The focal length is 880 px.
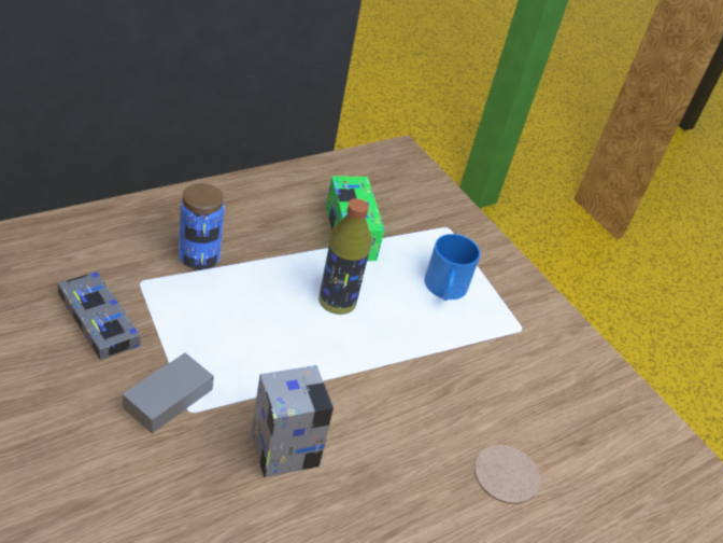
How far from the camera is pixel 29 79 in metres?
1.54

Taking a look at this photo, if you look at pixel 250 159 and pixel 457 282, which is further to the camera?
pixel 250 159

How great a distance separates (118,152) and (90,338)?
0.62 metres

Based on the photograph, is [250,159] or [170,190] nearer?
[170,190]

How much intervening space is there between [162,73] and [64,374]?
2.296 ft

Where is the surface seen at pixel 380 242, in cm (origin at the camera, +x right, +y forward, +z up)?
(3.1, 144.1, 4.7)

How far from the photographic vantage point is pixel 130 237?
141.1 centimetres

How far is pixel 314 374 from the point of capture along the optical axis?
1.10 metres

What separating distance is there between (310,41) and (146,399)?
930 millimetres

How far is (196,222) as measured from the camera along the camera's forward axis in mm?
1311

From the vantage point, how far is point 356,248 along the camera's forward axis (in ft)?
4.17

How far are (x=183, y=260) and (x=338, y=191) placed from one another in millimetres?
284

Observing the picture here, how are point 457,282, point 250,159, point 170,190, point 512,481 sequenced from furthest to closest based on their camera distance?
point 250,159, point 170,190, point 457,282, point 512,481

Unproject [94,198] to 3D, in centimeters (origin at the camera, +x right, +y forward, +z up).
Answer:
(-53.8, 178.7, 14.6)

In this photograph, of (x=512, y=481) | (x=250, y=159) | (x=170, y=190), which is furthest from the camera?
(x=250, y=159)

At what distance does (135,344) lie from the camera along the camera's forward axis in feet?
4.08

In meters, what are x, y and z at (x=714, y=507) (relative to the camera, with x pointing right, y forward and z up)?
(0.497, 1.218, -0.333)

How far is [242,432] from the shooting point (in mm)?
1177

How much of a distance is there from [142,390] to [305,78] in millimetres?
918

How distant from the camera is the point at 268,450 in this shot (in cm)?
109.2

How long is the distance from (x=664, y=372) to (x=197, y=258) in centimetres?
187.0

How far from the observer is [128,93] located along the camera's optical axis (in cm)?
166.3
